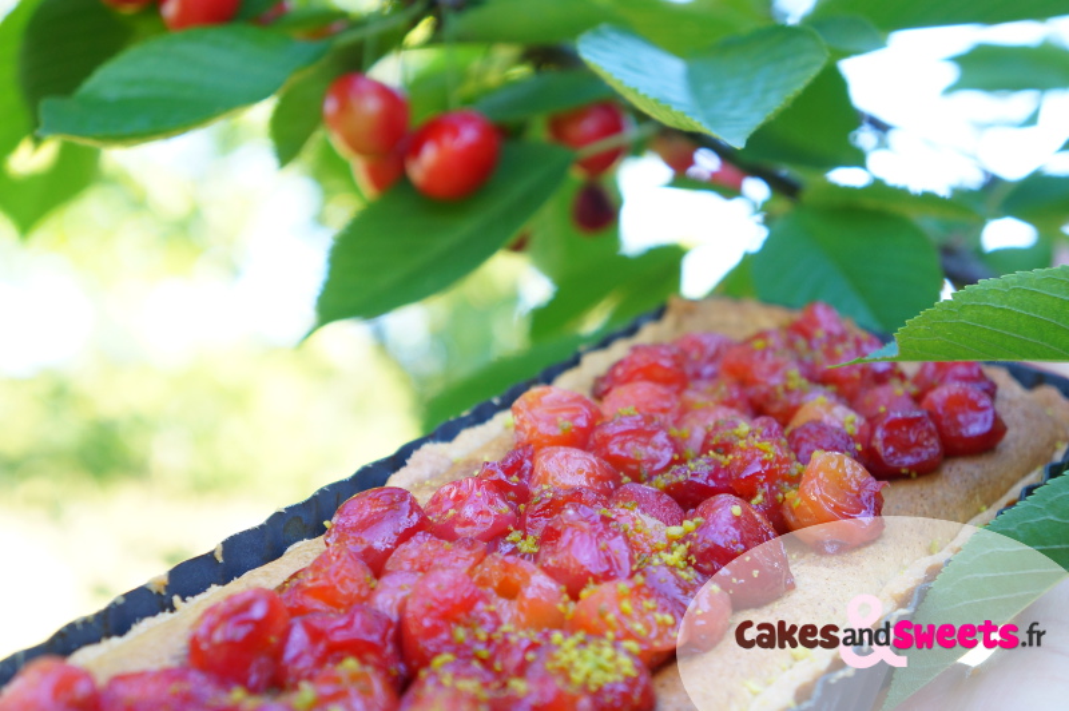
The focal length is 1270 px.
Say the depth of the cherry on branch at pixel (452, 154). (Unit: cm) 31
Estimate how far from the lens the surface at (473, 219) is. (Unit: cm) 32
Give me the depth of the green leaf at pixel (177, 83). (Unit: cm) 29
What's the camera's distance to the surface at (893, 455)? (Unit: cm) 27
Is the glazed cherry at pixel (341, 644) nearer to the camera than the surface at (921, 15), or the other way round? glazed cherry at pixel (341, 644)
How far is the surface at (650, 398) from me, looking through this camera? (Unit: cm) 28
